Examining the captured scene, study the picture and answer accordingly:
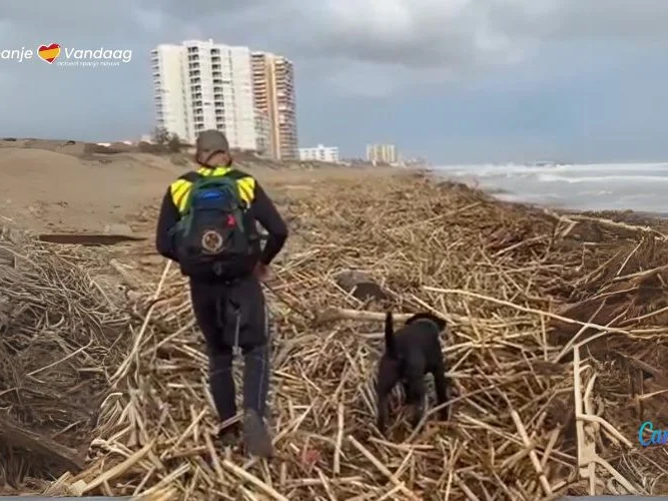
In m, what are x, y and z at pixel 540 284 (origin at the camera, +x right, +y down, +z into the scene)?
(0.73, 0.12, 2.36)

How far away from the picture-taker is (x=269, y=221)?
2.28 metres

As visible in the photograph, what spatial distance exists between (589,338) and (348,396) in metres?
0.88

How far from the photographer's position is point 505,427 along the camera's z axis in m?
2.34

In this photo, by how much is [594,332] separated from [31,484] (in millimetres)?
2143

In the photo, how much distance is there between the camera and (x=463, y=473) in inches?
91.6

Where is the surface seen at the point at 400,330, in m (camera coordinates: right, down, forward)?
(0.23, 0.28, 2.34)

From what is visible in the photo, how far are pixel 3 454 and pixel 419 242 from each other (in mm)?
1730

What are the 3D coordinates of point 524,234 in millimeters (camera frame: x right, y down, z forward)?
(676, -55, 2370)

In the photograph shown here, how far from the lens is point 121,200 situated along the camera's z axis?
7.70ft

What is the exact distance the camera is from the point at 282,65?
236 centimetres

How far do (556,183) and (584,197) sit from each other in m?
0.11

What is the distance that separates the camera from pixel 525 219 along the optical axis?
2366mm

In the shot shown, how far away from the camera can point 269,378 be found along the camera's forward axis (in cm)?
237

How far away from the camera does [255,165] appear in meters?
2.32

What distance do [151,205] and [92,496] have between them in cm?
108

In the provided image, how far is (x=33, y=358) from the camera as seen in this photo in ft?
8.15

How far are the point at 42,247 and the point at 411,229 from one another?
1.32 meters
